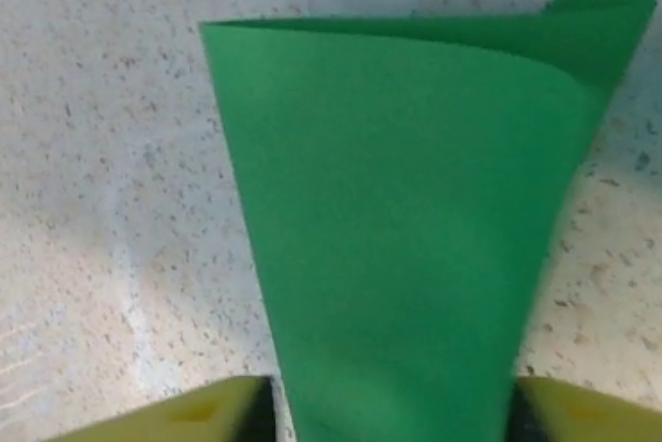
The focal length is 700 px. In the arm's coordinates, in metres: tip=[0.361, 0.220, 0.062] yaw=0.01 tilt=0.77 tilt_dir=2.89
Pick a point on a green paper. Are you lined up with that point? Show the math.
Green paper: pixel (435, 153)
Going straight down, the gripper lands at: (588, 275)
Gap right in the image ≈ -0.027 m
Gap up in the image ≈ 0.022 m
Image right, in the arm's axes = (cos(yaw), sin(yaw)) = (cos(0.01), sin(0.01)) = (1.000, 0.010)
Image up, in the arm's axes = (-sin(yaw), cos(yaw)) = (-0.010, 1.000)
Move = gap right * image right + gap up * image up = -0.027 * (1.000, 0.010) + 0.022 * (-0.010, 1.000) = (-0.027, 0.022) m
Target = tip + move = (0.361, 0.220) + (-0.027, 0.022) = (0.334, 0.242) m
Distance to move = sqrt((-0.027)^2 + 0.022^2) = 0.035 m
Lined up (within 0.02 m)? 0.035 >= 0.02, so no
